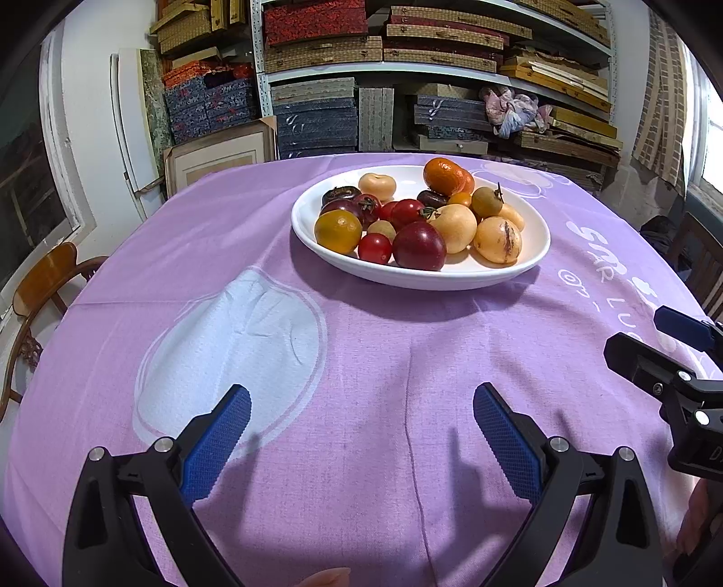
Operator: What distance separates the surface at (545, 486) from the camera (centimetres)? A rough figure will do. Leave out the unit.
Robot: 5
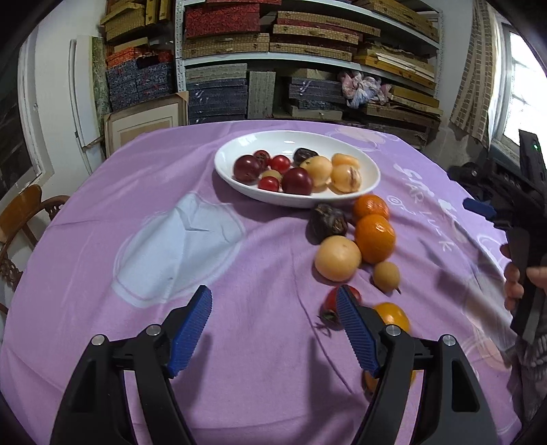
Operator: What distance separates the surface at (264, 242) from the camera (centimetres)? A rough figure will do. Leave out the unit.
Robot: 22
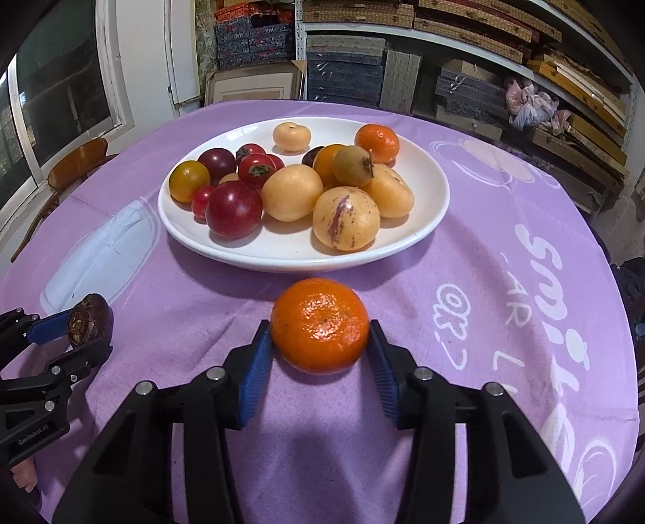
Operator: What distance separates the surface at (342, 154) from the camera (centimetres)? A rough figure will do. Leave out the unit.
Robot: 15
